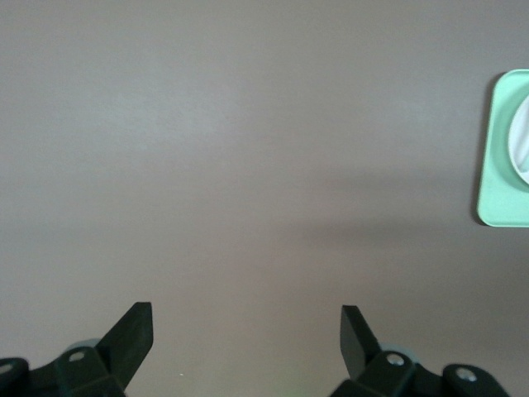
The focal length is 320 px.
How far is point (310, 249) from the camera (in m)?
0.586
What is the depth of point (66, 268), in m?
0.598
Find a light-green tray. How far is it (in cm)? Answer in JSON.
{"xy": [504, 193], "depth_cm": 55.8}
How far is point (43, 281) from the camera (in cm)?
60.4
